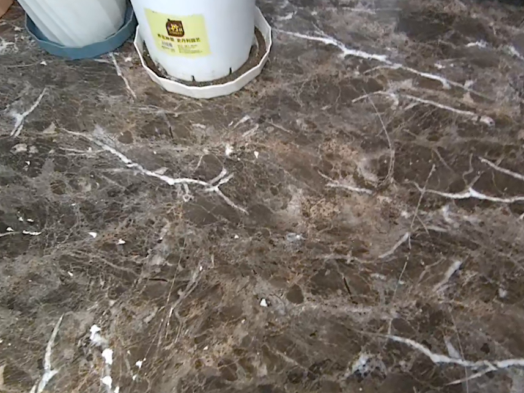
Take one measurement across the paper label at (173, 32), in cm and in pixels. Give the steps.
Physical span ≈ 6.0 cm
Edges: (151, 30), (207, 37)
Span in pixels = √((207 - 151)² + (37 - 30)²) = 56 px
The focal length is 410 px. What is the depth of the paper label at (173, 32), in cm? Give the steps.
Distance from the camera = focal length · physical span / span in pixels = 410 · 6.0 / 56 = 43.9 cm
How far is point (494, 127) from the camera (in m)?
0.485
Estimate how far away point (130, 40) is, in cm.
52.8
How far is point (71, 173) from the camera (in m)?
0.431
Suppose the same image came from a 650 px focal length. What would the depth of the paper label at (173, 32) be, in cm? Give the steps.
Distance from the camera = focal length · physical span / span in pixels = 650 · 6.0 / 56 = 69.6 cm
